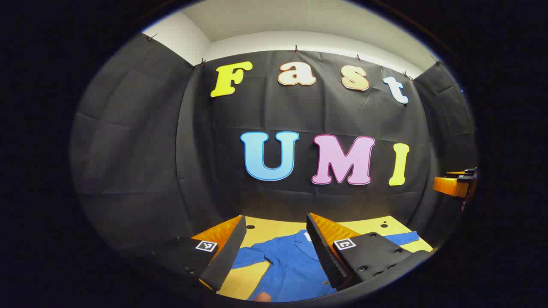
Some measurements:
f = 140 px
### At what distance from the camera does the spot at x=265, y=158 appear? Use a full sentence.
The camera is separated from the spot at x=265, y=158 by 779 mm.

### Find the worktop and give the pixel.
x=278, y=229

### Depth-wise, the spot at x=190, y=93 or the spot at x=360, y=106: which comes first? Use a full sentence.
Between the spot at x=190, y=93 and the spot at x=360, y=106, the lens is nearest to the spot at x=360, y=106.

